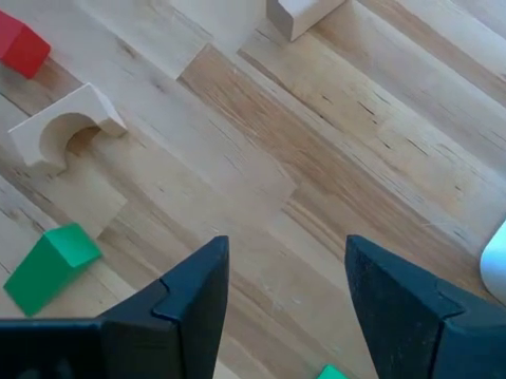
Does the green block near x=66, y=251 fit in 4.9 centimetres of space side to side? yes
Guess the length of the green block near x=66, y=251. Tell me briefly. 6.5 centimetres.
